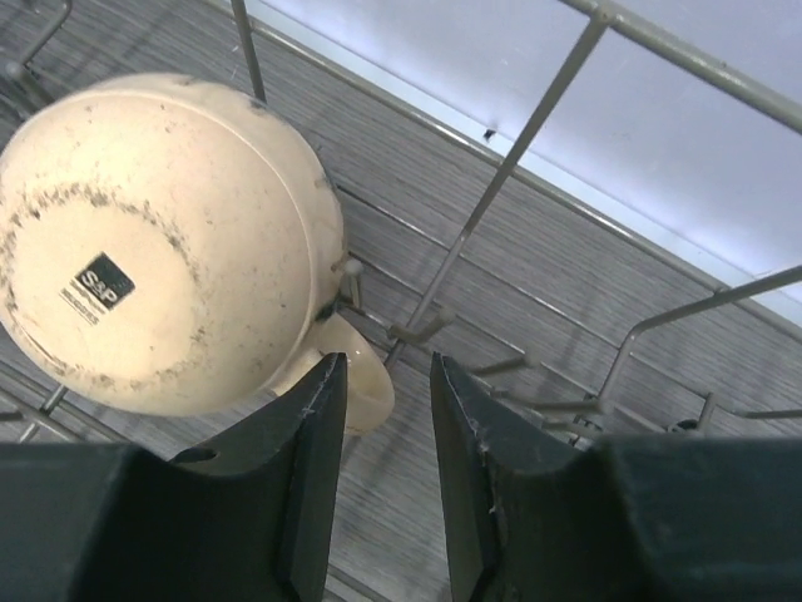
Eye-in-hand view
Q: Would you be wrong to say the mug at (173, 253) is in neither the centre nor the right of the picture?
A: no
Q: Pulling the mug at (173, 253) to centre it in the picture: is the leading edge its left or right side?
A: right
